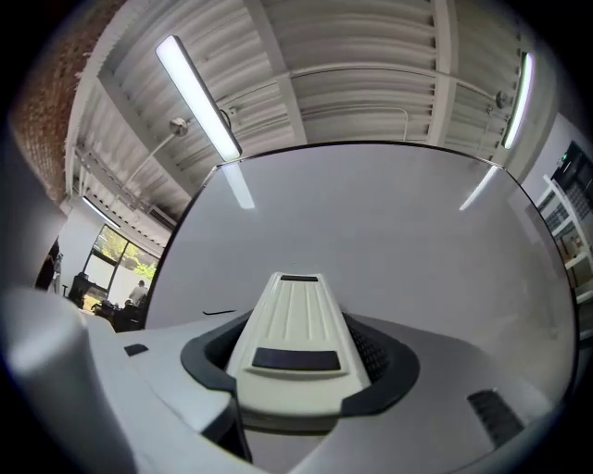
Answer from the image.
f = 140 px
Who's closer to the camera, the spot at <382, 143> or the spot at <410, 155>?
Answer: Looking at the spot at <382, 143> and the spot at <410, 155>, what sits nearer the lens is the spot at <410, 155>.
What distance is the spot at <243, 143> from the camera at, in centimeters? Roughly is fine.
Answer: The camera is separated from the spot at <243, 143> by 124 cm.
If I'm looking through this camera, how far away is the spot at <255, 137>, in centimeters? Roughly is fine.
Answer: From the lens, the spot at <255, 137> is about 120 cm away.
